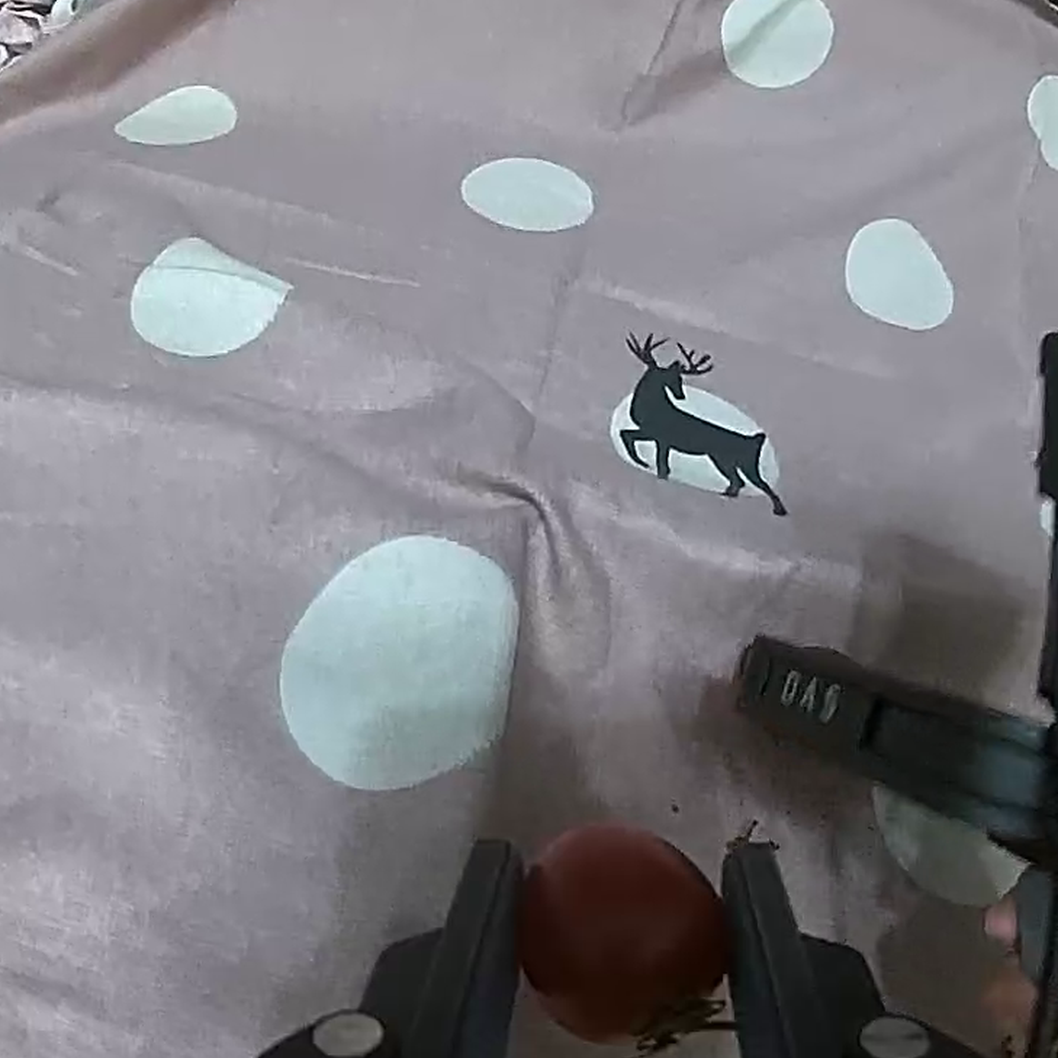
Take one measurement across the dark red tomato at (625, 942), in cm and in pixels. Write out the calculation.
Real size ≈ 2.7 cm
Edges: (560, 836), (670, 1015)
Apparent size = √((670 - 560)² + (1015 - 836)²) = 210 px
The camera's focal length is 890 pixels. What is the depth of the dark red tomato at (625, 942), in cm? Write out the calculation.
Depth = focal length × real size / apparent size = 890 × 2.7 / 210 = 11.4 cm
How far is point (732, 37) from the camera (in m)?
0.41
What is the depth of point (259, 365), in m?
0.28
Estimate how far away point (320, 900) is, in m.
0.19
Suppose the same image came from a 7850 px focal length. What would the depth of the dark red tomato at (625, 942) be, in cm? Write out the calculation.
Depth = focal length × real size / apparent size = 7850 × 2.7 / 210 = 100.9 cm
